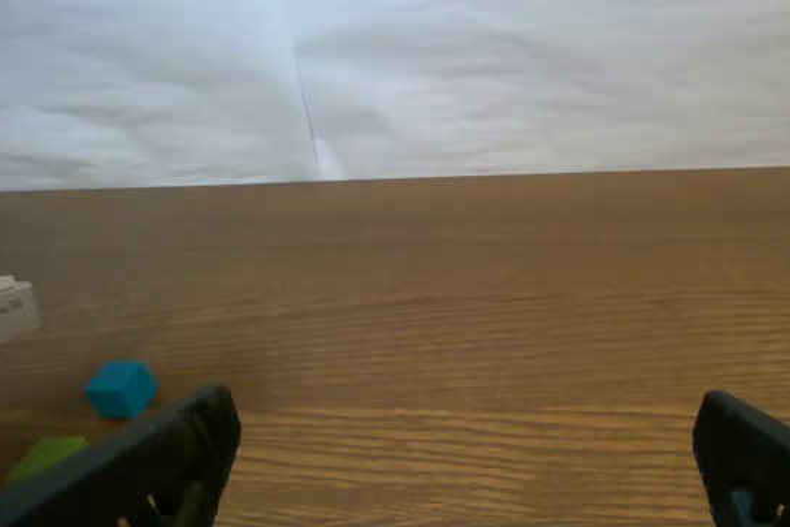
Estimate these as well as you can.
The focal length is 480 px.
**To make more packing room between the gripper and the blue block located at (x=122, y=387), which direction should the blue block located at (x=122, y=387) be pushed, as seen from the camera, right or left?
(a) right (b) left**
(b)

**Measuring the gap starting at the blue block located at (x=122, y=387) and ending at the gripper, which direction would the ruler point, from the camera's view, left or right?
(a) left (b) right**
(b)

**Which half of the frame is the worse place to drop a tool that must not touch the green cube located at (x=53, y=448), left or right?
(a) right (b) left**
(b)

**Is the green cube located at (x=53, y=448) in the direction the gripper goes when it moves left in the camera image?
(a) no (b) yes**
(b)

